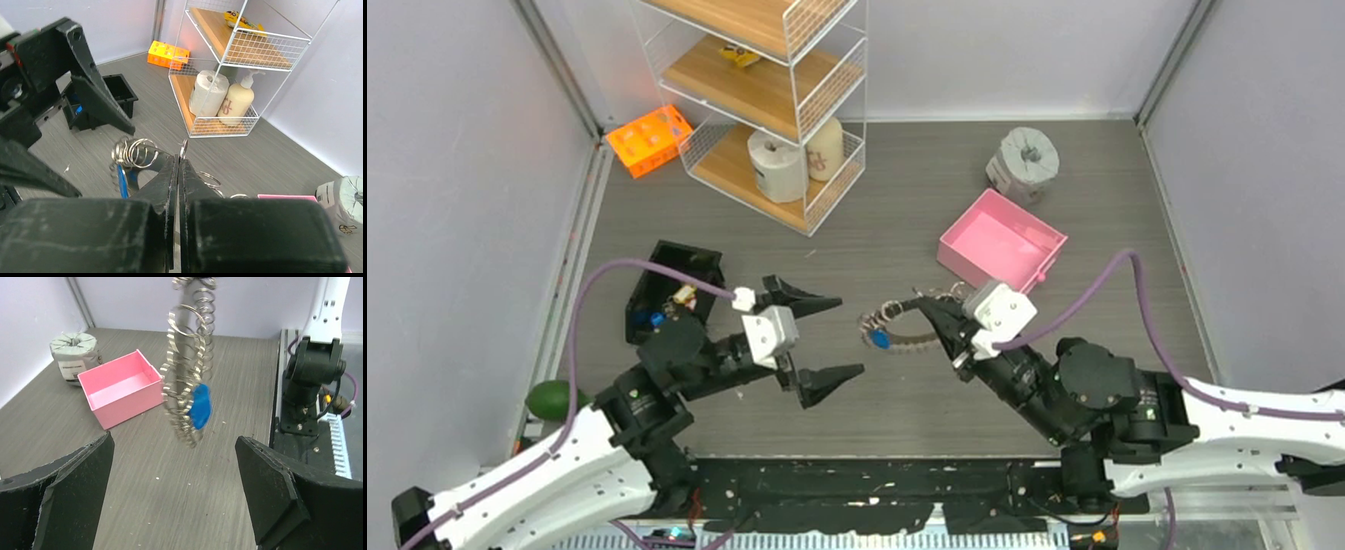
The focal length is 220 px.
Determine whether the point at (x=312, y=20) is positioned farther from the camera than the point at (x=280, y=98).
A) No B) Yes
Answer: A
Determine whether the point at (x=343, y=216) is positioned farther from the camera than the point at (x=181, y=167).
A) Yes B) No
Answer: A
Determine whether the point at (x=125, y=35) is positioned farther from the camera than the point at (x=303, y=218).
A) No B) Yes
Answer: B
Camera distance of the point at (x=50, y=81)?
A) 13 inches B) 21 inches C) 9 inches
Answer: C
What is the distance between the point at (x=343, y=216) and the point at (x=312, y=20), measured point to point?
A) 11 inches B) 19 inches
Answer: B
